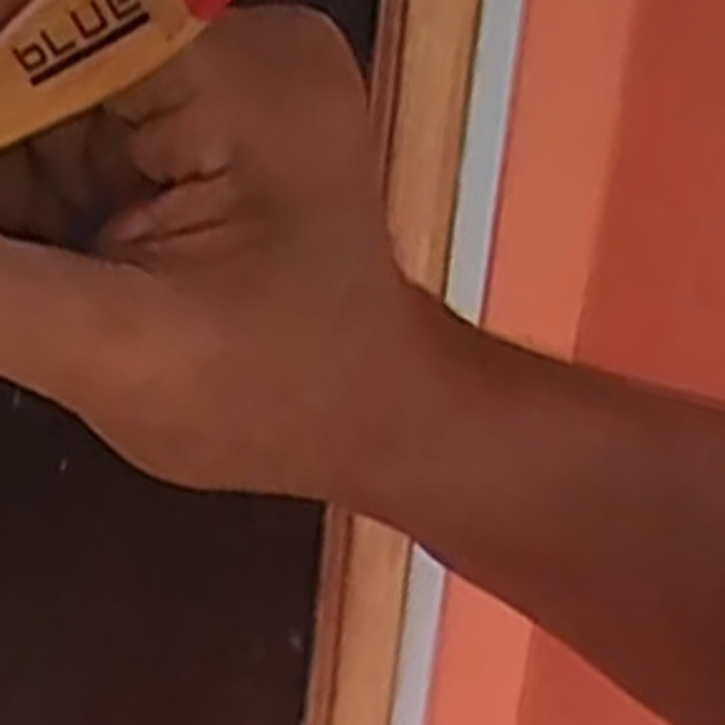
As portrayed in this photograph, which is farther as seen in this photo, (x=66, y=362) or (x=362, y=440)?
(x=362, y=440)

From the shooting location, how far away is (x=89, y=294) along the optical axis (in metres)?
0.244

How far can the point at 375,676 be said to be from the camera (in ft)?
2.141

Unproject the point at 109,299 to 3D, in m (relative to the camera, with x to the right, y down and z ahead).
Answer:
(-0.044, -0.011, 0.244)

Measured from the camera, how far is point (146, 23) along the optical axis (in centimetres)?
21.8

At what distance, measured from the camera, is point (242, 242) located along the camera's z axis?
24.2 cm

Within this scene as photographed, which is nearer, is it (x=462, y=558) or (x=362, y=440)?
(x=362, y=440)

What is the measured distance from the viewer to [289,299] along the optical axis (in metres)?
0.250

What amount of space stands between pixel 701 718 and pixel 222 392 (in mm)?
196

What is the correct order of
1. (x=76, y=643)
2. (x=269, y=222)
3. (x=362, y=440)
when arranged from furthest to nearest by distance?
(x=76, y=643) > (x=362, y=440) > (x=269, y=222)

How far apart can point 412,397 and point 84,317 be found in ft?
0.251

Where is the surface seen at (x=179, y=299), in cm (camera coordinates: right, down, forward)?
(-3.2, -1.1, 24.3)

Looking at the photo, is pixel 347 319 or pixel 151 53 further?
pixel 347 319

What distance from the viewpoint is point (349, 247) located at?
25.4cm

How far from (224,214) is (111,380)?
36 millimetres

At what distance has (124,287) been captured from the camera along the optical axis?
0.802 feet

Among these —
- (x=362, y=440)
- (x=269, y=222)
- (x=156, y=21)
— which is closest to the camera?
(x=156, y=21)

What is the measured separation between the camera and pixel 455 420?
0.992ft

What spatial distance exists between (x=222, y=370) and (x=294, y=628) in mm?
376

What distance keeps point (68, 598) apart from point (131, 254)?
0.296m

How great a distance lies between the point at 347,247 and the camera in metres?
0.254

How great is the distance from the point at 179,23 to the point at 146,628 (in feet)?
1.189

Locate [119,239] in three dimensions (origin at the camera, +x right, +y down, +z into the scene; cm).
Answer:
(-4.3, -2.2, 24.9)
